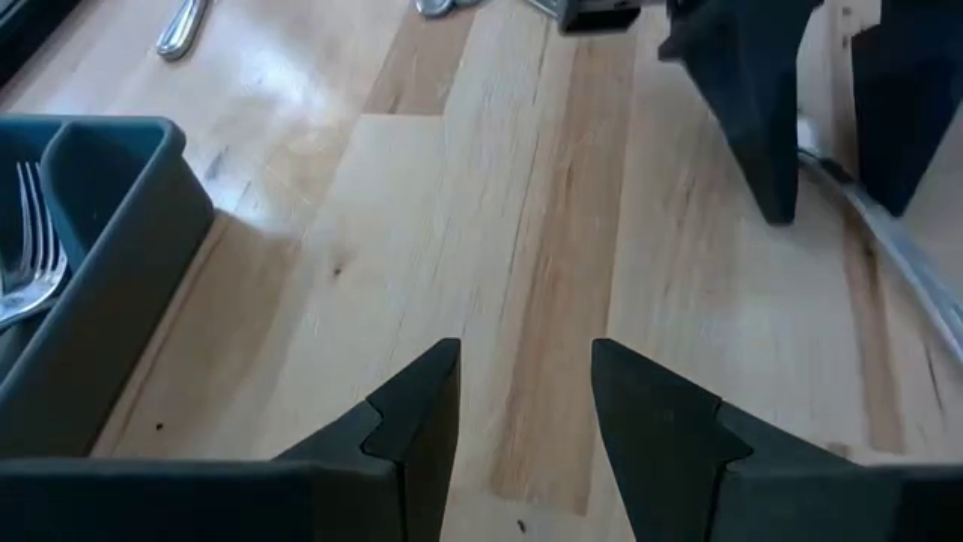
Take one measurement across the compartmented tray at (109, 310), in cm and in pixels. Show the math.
Actual span ≈ 12.4 cm
Edges: (106, 118), (106, 419)
Apparent span = 419 - 118 = 301 px
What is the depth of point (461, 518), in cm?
15.0
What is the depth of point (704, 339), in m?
0.16
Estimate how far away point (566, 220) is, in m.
0.20
